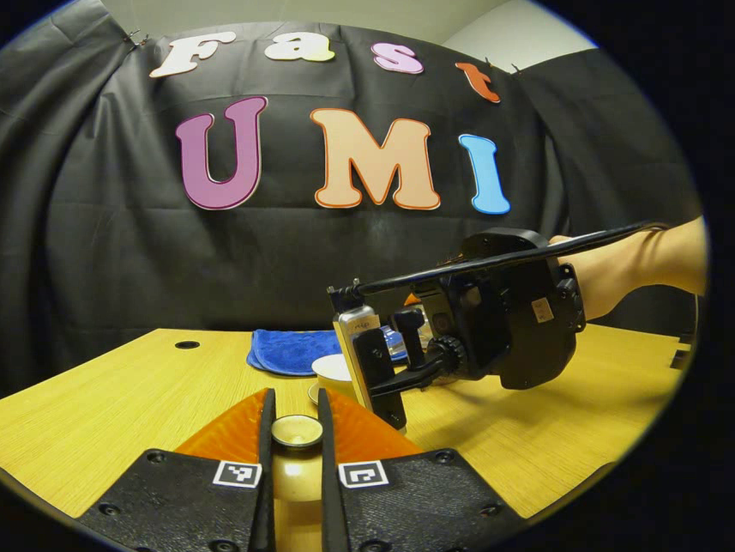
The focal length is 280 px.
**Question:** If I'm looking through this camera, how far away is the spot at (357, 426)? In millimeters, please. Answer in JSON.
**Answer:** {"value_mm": 100}

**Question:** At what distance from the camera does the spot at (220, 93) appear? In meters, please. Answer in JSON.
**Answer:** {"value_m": 0.548}

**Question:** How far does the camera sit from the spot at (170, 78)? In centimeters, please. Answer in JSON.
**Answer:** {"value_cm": 48.8}

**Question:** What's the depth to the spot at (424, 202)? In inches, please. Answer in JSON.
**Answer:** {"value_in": 28.7}

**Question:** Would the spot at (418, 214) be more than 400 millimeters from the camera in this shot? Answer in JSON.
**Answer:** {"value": true}

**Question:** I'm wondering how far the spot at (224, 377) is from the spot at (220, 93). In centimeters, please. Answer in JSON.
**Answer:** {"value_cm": 84.2}

